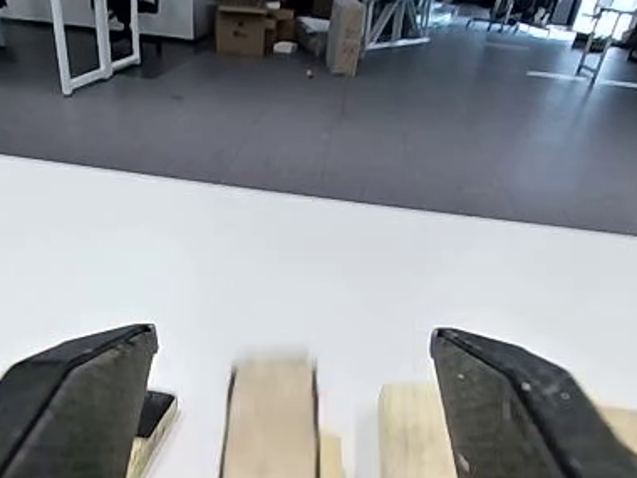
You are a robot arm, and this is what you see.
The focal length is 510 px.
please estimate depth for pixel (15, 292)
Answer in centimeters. 30.3
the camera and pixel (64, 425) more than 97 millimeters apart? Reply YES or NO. NO
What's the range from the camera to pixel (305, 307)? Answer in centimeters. 32.3
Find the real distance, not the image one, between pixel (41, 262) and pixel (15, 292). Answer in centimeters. 3.5
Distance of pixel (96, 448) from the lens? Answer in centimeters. 7.0
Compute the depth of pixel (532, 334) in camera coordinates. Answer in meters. 0.322
